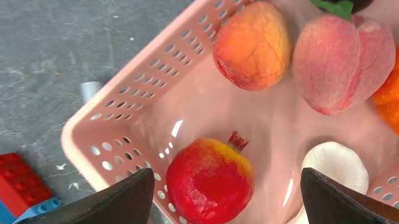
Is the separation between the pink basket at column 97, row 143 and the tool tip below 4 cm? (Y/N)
N.
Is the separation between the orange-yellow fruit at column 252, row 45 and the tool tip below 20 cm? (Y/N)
Y.
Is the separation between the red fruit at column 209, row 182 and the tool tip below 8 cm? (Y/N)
Y.
